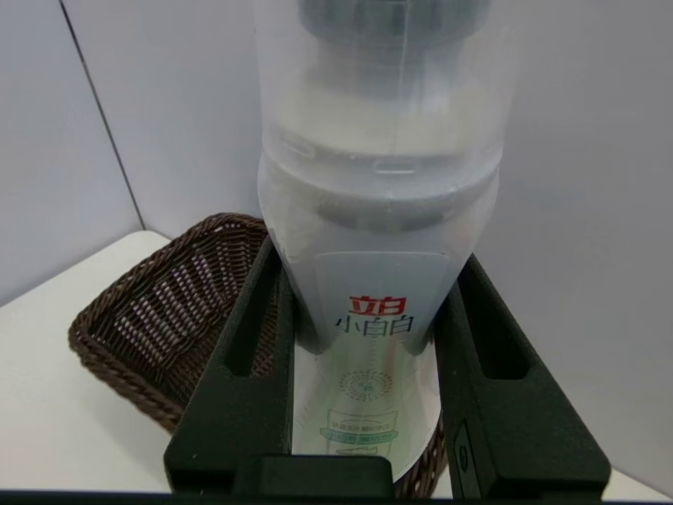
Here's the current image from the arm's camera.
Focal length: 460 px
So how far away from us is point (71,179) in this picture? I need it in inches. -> 21.3 inches
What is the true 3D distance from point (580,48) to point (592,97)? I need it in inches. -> 1.0 inches
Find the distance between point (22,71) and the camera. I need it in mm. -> 457 millimeters
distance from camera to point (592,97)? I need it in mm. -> 234 millimeters
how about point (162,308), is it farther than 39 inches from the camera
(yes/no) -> No
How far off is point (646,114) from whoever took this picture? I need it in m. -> 0.224 meters
